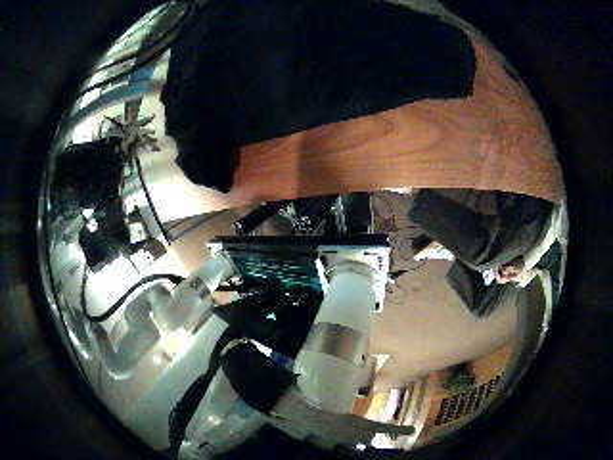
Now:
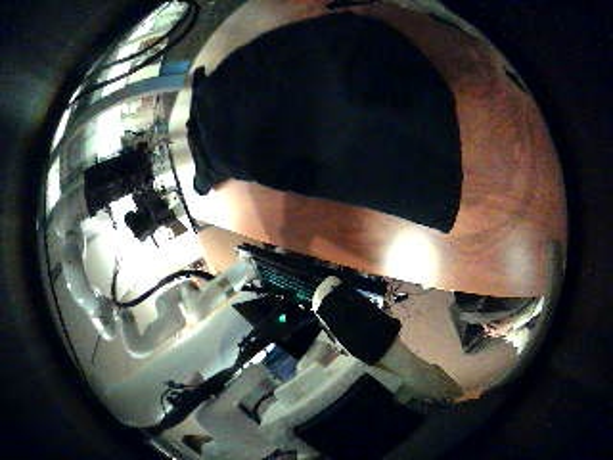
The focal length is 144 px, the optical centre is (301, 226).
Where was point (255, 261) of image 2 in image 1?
[229, 253]
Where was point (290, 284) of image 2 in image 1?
[271, 270]
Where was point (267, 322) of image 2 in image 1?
[254, 325]
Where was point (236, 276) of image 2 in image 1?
[210, 275]
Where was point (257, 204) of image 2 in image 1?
hidden
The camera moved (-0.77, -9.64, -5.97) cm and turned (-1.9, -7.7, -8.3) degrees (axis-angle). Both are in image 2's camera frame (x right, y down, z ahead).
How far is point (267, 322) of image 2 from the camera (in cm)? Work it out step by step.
Same point in image 1: (254, 325)
Lens distortion: too large to triangulate
Depth by eye ≈ 42.1 cm
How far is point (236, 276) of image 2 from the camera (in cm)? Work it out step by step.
Same point in image 1: (210, 275)
Lens distortion: too large to triangulate
Depth by eye ≈ 51.7 cm
